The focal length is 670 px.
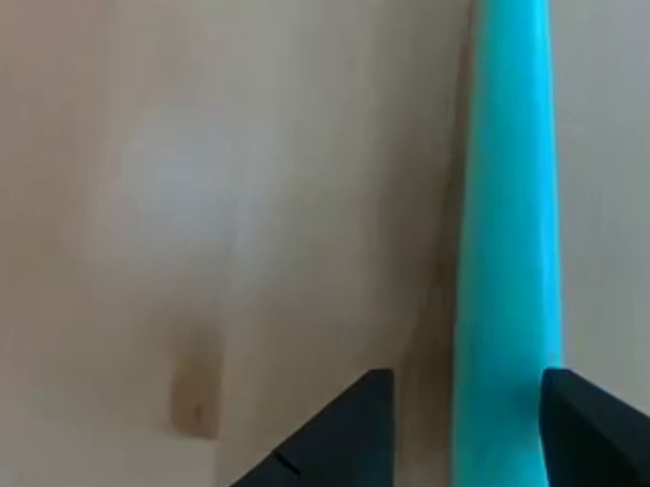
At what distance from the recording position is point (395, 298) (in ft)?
0.410

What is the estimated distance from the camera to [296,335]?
126 mm

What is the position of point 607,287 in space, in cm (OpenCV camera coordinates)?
(5.5, 0.8, 12.3)

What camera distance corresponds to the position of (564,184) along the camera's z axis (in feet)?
0.404

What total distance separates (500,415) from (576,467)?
22 millimetres

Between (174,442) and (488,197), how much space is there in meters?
0.073

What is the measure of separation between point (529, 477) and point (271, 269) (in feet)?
0.191

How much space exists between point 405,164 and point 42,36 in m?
0.066

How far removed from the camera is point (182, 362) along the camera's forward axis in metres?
0.127

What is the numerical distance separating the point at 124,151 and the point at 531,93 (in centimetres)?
7.1

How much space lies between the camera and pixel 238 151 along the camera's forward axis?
4.92 inches

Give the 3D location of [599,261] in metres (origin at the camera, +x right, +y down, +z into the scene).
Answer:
(0.053, 0.003, 0.123)

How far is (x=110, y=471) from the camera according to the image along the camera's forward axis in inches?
5.03

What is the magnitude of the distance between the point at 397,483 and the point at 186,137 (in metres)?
0.075

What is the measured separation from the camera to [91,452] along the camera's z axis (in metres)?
0.128

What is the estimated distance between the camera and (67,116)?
126mm

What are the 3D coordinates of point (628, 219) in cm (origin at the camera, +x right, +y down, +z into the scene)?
(5.8, -0.5, 12.3)

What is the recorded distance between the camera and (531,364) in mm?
106
